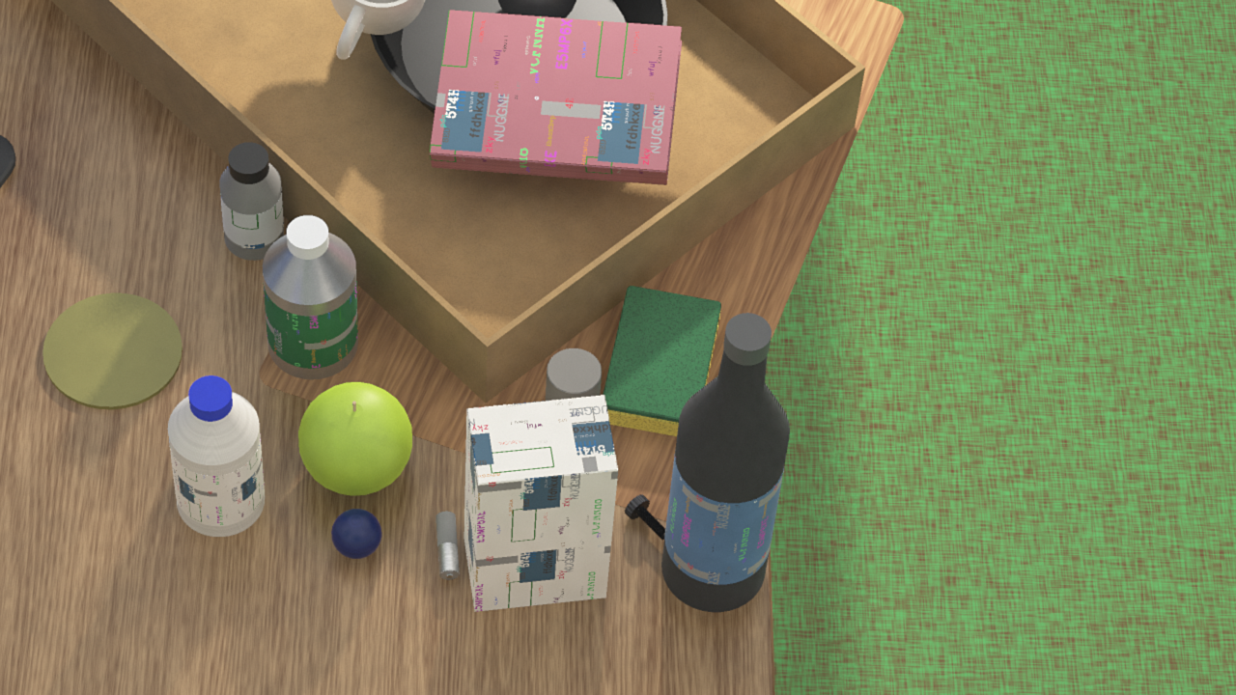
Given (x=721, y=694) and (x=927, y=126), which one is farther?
(x=927, y=126)

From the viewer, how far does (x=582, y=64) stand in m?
2.46

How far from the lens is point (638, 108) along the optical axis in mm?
2440

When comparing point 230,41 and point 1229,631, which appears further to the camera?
point 1229,631

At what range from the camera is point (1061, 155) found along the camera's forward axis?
357.6 centimetres

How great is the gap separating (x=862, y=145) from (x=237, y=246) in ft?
4.20

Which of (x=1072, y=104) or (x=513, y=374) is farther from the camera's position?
(x=1072, y=104)

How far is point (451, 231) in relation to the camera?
8.081ft

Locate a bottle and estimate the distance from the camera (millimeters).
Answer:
(216,458), 2220 millimeters

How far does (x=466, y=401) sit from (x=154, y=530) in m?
0.25

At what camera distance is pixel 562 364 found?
231.5 centimetres

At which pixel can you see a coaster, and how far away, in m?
[112, 350], 2.383 m

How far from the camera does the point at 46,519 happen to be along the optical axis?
2.30 meters

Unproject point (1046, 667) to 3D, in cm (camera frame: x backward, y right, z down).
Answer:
(-320.2, 43.2, 32.3)

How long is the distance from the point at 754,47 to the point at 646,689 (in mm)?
598

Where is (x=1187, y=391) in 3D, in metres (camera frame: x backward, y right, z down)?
(-3.402, 0.611, 0.047)

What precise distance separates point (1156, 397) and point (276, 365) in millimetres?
1309

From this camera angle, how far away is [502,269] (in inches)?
96.25

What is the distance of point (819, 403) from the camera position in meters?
3.37
